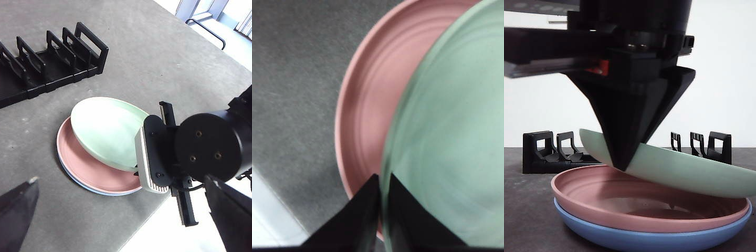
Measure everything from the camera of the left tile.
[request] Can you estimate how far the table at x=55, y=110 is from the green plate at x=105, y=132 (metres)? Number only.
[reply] 0.138
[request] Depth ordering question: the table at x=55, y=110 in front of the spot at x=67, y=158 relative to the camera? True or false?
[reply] False.
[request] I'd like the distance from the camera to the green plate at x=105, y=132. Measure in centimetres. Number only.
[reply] 45.5
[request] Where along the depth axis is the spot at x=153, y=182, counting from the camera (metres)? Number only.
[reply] 0.243
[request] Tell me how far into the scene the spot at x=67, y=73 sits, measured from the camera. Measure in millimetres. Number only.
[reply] 594
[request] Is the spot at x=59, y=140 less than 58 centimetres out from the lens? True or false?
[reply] True.
